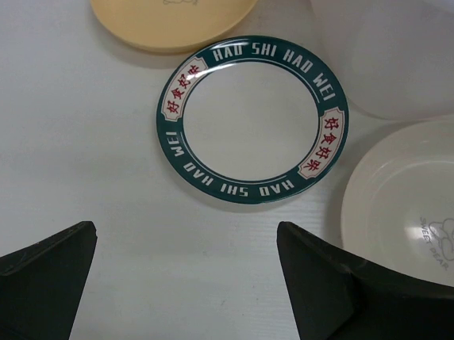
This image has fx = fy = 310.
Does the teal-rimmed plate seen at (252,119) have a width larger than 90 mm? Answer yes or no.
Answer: yes
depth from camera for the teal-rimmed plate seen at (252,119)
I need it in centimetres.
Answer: The camera is 30.9 cm from the teal-rimmed plate seen at (252,119).
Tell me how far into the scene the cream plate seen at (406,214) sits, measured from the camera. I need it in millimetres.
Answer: Approximately 267 mm.
